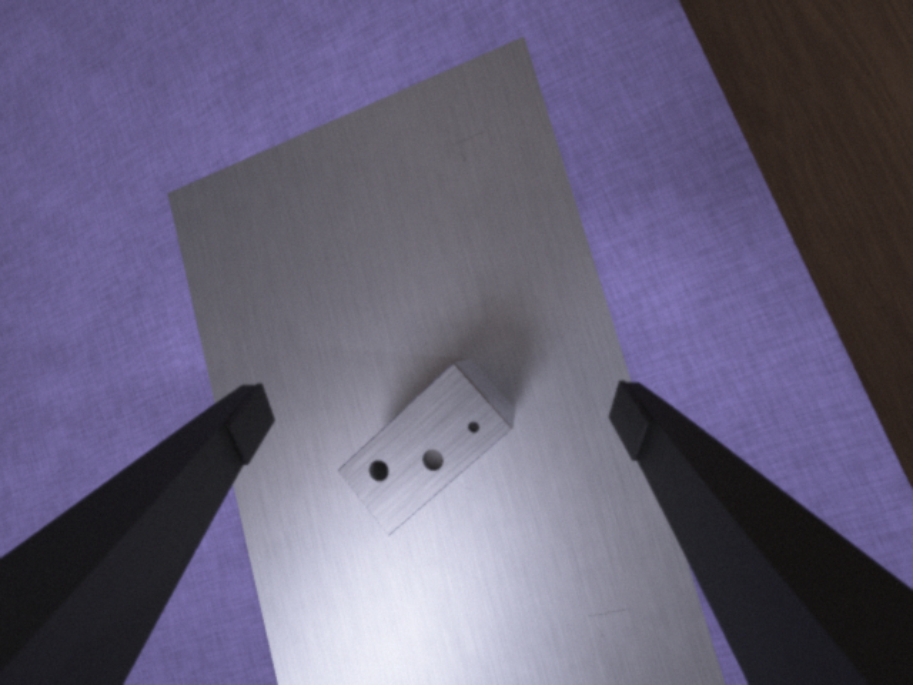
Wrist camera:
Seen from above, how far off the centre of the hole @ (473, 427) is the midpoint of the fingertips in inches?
0.6
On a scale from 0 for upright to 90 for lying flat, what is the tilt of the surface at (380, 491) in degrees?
90
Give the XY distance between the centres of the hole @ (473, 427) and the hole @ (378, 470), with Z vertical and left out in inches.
1.6
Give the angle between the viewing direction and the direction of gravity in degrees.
11
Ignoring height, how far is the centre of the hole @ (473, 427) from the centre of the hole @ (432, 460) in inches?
0.8
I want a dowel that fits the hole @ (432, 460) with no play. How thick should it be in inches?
0.3
